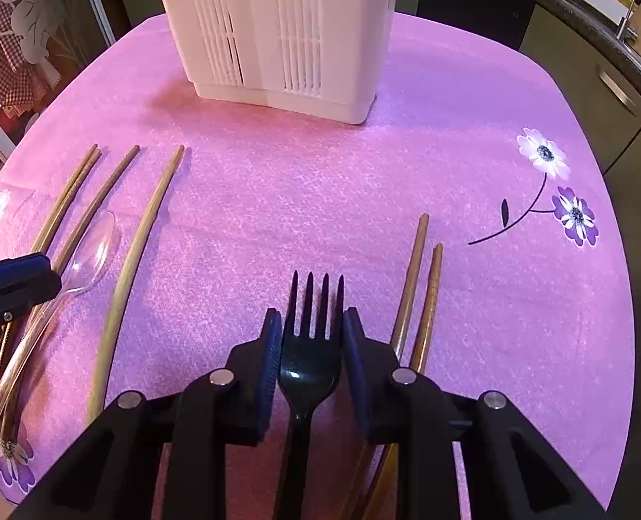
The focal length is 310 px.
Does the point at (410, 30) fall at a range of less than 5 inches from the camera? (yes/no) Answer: no
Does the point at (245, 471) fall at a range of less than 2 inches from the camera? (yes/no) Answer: no
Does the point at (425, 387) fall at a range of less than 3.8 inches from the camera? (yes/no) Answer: yes
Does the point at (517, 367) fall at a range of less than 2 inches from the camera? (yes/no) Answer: no
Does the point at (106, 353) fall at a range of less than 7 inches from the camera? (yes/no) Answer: yes
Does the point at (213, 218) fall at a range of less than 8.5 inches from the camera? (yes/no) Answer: yes
